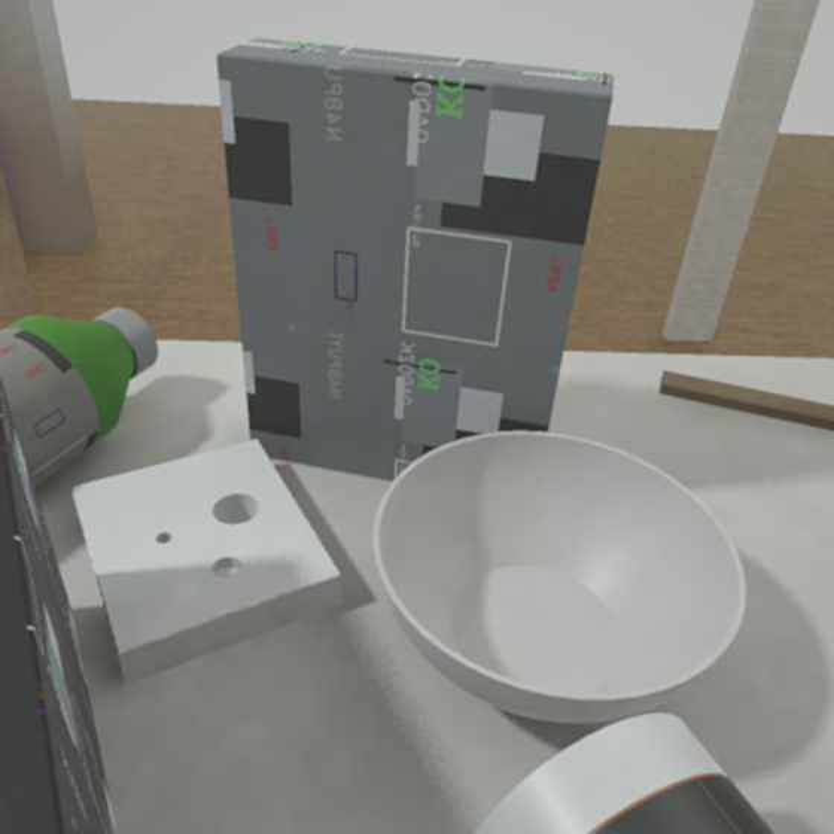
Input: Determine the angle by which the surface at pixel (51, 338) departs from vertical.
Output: roughly 70 deg
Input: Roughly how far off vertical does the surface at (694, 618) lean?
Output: roughly 32 deg
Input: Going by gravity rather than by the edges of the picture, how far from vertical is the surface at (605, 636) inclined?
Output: roughly 90 deg
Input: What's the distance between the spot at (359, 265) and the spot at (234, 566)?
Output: roughly 11 cm
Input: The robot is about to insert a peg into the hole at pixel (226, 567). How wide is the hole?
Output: roughly 1 cm
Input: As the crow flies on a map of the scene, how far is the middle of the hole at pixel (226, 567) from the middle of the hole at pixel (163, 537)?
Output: roughly 3 cm
